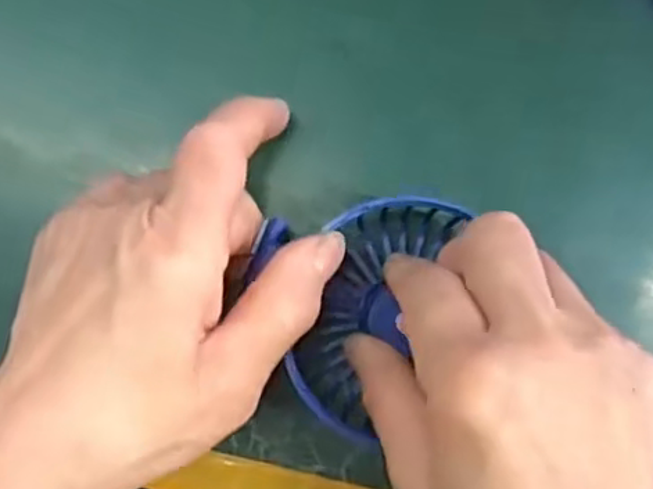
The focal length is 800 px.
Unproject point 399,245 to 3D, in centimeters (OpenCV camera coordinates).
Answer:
(2.8, 0.1, 30.9)

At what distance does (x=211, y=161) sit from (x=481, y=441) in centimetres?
11.4

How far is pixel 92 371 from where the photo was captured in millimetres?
226

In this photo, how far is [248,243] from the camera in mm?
281

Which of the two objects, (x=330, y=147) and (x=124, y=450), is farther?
(x=330, y=147)

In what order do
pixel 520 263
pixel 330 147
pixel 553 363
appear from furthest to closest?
pixel 330 147 > pixel 520 263 > pixel 553 363

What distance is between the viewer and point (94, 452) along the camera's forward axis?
226mm

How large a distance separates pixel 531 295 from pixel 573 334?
0.016m

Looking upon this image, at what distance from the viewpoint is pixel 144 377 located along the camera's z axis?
0.741 ft

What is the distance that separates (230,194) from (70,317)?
0.060 metres

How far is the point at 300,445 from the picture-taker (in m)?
0.310

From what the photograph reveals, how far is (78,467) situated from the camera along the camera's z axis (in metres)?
0.227

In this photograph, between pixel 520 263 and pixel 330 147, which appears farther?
pixel 330 147

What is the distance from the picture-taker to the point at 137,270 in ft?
0.749

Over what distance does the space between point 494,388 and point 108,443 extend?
4.30 inches

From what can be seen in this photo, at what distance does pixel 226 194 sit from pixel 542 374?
0.352 feet

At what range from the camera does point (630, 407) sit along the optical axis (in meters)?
0.231

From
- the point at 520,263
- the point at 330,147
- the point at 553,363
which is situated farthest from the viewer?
the point at 330,147

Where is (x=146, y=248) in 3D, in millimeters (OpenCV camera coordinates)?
(-51, 1, 229)

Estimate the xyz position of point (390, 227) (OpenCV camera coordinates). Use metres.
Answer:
(0.025, -0.006, 0.307)

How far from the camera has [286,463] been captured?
310mm
